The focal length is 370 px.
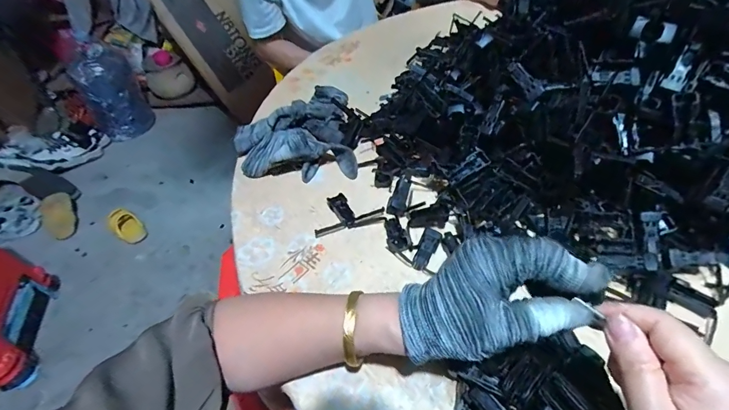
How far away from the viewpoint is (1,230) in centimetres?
159.1

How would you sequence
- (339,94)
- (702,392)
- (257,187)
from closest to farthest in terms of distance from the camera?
(702,392) < (257,187) < (339,94)

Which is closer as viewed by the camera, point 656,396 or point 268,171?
point 656,396

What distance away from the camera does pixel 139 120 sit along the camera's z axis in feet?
7.124

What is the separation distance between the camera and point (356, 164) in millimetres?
484

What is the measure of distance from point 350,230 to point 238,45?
211.2 centimetres

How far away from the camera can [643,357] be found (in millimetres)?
196

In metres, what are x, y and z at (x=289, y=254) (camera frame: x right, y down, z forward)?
(-0.082, 0.054, 0.407)

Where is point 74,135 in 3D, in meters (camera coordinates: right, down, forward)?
(-1.553, -0.374, 1.988)

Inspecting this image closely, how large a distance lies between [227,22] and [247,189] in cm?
201.5

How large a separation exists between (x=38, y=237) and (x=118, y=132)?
699mm

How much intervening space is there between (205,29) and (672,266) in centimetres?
258.4

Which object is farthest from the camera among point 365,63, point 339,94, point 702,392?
point 365,63

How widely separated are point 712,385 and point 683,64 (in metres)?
0.299

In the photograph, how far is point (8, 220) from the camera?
1.575 m

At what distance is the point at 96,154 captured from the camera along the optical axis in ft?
6.797

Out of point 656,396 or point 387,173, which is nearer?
point 656,396

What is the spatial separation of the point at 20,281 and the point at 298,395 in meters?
1.609

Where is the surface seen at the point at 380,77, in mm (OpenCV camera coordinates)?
(31, -243, 704)

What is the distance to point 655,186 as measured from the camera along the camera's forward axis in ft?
1.237

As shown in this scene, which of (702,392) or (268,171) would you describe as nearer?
(702,392)

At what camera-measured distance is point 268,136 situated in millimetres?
505

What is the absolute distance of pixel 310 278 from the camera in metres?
0.388
